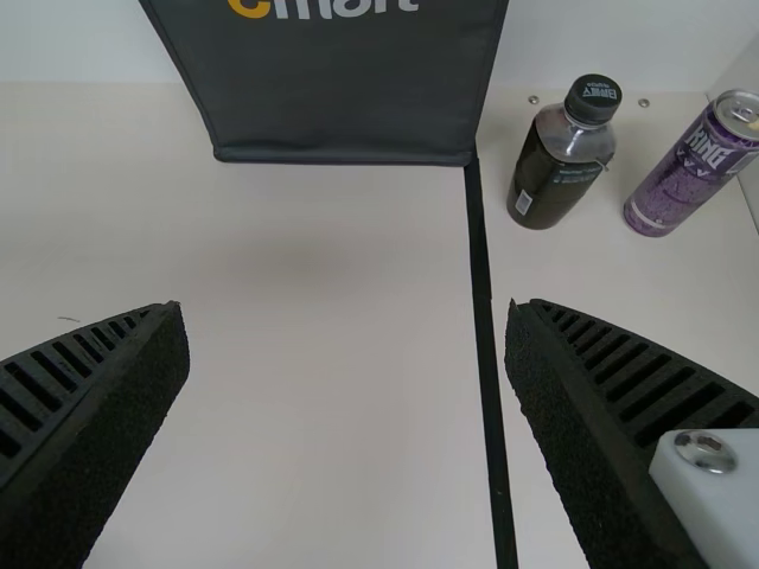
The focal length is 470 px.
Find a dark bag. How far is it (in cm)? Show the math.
Pixel: (340, 82)
Edges: (185, 82), (488, 82)
Span in pixels = 488 - 185 = 303 px
Physical span: about 29.3 cm
Distance from the camera = focal length * physical span / span in pixels = 470 * 29.3 / 303 = 45.4 cm
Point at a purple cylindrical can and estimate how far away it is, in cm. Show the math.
Pixel: (718, 145)
Edges: (675, 144), (723, 185)
Span in pixels = sqrt((723 - 675)^2 + (185 - 144)^2) = 63 px
Physical span: about 5.5 cm
Distance from the camera = focal length * physical span / span in pixels = 470 * 5.5 / 63 = 41.0 cm
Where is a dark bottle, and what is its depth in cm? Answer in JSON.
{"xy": [571, 142], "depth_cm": 39.2}
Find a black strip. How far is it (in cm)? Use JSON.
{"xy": [476, 212], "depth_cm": 51.8}
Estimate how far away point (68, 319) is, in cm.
46.3
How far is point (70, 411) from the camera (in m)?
0.073
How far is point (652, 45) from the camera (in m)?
0.545
